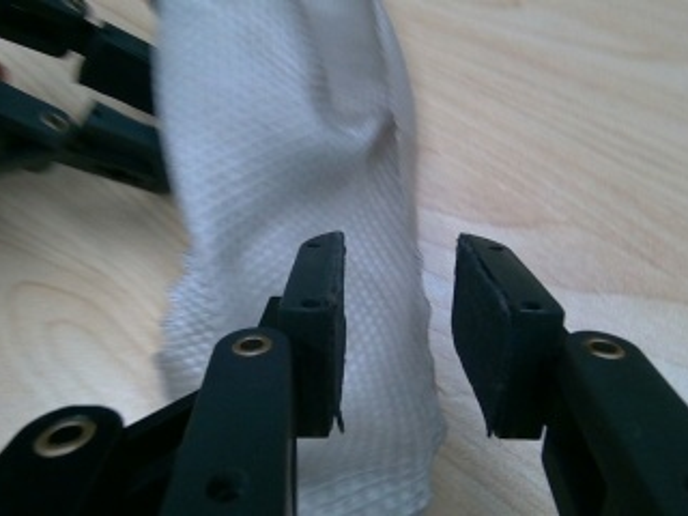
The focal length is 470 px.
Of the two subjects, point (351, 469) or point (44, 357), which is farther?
point (44, 357)

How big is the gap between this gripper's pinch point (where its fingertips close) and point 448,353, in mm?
32

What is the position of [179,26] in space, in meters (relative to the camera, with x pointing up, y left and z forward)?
(0.072, 0.051, 0.146)

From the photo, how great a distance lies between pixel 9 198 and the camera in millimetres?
178

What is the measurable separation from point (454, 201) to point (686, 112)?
99 mm

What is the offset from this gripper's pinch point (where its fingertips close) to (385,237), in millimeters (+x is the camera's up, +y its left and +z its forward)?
(13, 0, 36)

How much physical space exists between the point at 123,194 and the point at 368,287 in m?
0.101

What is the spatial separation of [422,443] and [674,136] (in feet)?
0.477

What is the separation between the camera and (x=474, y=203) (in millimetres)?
159

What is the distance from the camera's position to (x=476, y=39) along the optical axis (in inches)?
7.84

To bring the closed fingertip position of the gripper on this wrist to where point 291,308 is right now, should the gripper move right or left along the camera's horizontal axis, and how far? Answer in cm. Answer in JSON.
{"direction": "left", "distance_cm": 2.2}

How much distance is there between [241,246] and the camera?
0.129 meters

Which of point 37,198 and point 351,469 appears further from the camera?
point 37,198

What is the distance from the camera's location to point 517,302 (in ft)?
0.238

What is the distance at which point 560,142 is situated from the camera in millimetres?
168

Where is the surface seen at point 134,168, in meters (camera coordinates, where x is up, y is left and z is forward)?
(0.028, 0.066, 0.150)

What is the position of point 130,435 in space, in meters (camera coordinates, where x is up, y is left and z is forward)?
(-0.023, 0.028, 0.061)

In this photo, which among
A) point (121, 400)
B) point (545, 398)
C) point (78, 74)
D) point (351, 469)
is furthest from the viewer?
point (78, 74)

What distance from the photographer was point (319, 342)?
0.239 feet

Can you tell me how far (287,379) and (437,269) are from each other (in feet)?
0.306

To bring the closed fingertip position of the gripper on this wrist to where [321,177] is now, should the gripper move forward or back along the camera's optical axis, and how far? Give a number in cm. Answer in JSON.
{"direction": "forward", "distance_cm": 3.3}

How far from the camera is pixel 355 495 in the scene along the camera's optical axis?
0.099m

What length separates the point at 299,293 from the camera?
0.078m

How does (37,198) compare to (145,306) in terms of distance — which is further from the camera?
(37,198)

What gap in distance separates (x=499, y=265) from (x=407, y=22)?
0.534 feet

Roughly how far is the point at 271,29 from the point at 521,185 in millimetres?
98

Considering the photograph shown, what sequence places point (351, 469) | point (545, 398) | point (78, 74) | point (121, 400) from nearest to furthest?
1. point (545, 398)
2. point (351, 469)
3. point (121, 400)
4. point (78, 74)
